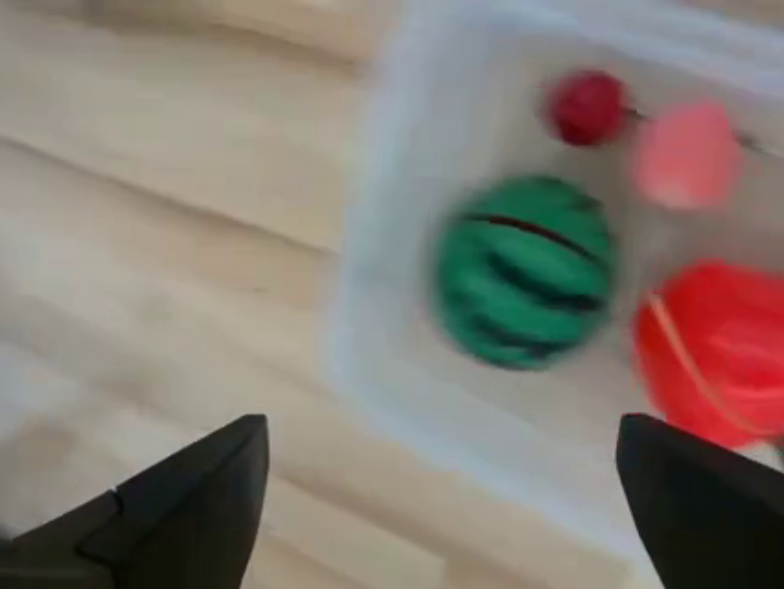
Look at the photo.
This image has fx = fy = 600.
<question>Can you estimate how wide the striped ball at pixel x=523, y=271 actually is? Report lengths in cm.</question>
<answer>5.2</answer>
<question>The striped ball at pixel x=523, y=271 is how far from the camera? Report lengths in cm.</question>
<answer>16.6</answer>
